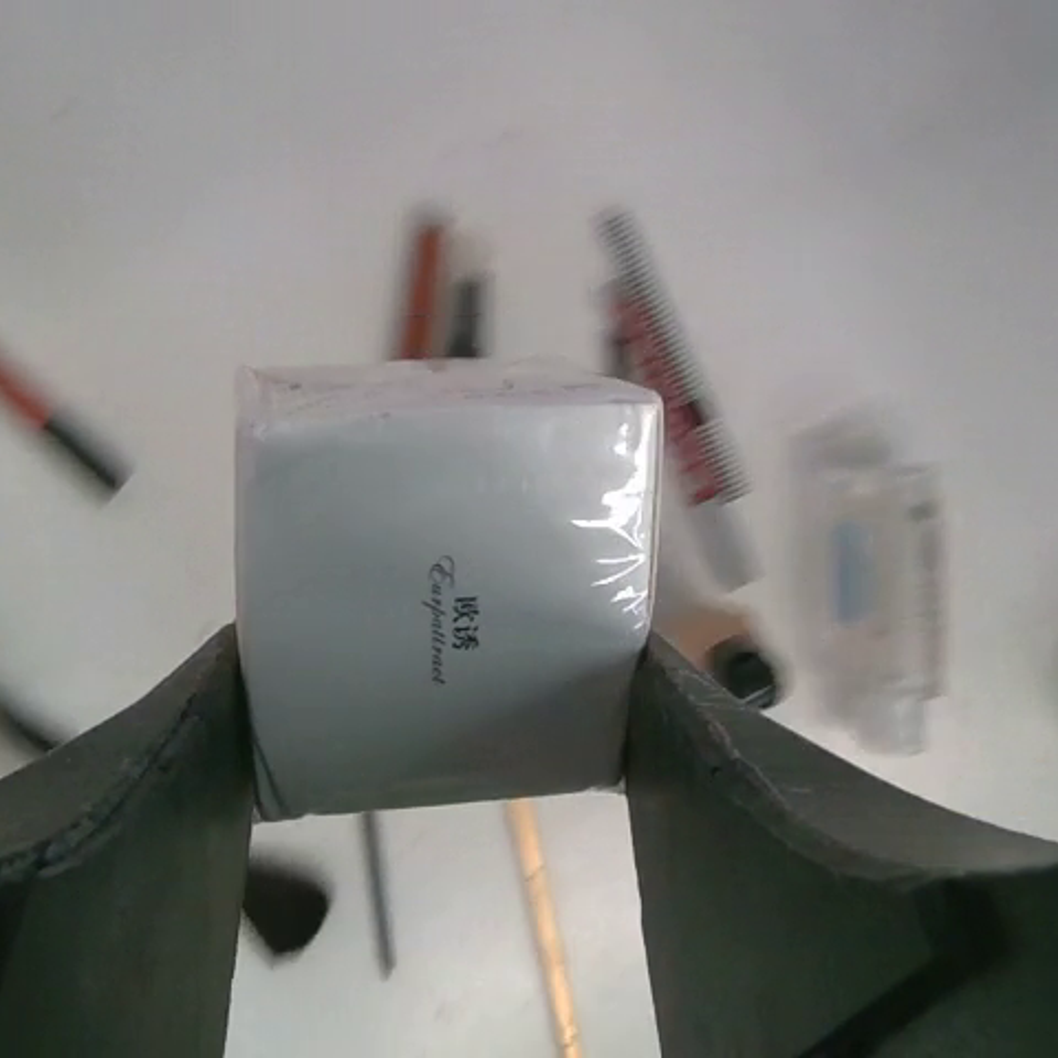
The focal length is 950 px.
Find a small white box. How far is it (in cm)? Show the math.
Location: (446, 483)
Edges: (239, 589), (649, 589)
Size in pixels = 649 - 239 = 410 px
Real size ≈ 5.2 cm
Distance from the camera = focal length × real size / size in pixels = 950 × 5.2 / 410 = 12.0 cm
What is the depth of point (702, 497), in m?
0.402
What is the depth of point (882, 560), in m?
0.374
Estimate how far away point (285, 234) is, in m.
0.402
